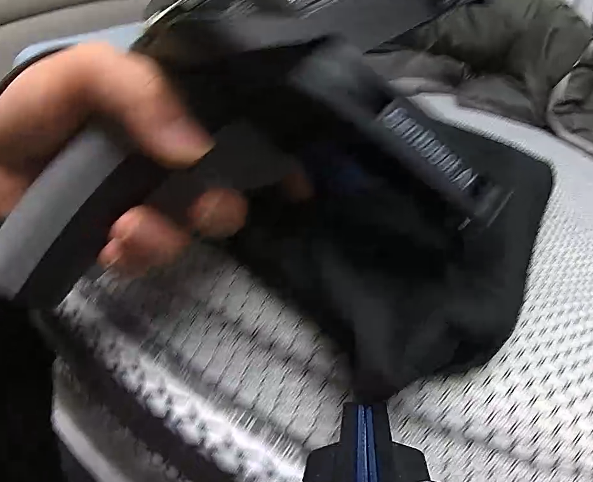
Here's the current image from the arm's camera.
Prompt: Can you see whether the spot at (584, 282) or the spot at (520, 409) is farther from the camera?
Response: spot at (584, 282)

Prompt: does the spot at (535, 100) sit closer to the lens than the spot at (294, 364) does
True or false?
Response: false

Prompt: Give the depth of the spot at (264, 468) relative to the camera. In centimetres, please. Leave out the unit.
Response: 14.5

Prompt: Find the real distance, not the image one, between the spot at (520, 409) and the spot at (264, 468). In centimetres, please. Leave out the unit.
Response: 12.3

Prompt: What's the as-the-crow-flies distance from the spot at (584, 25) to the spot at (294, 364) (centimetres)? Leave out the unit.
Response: 96.4

